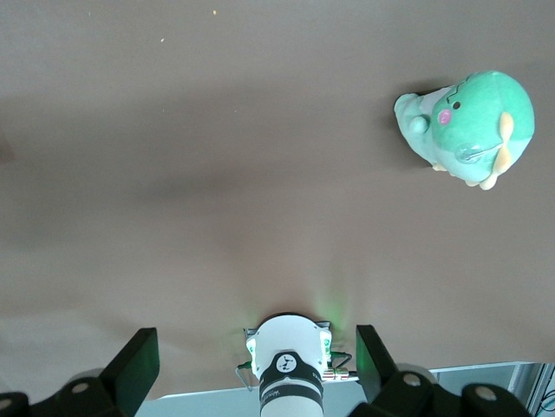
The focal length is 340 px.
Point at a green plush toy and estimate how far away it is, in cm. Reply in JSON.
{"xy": [471, 128], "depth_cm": 35.8}
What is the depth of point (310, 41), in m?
0.466
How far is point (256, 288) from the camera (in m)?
0.680
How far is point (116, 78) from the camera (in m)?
0.487
